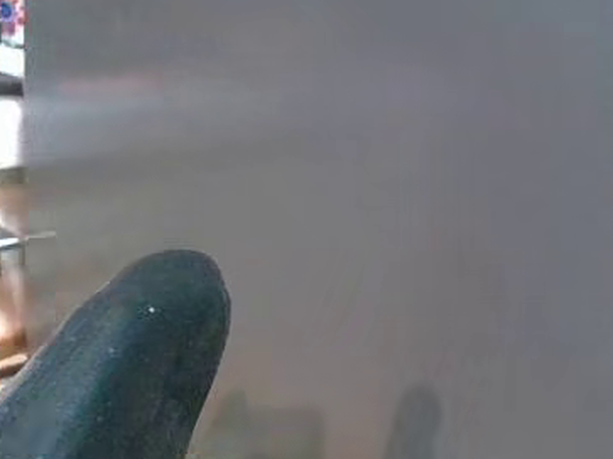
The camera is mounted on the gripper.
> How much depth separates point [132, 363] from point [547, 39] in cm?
Approximately 15 cm
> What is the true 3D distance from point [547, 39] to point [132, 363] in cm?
Approximately 19 cm
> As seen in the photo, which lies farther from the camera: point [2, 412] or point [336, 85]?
Point [336, 85]
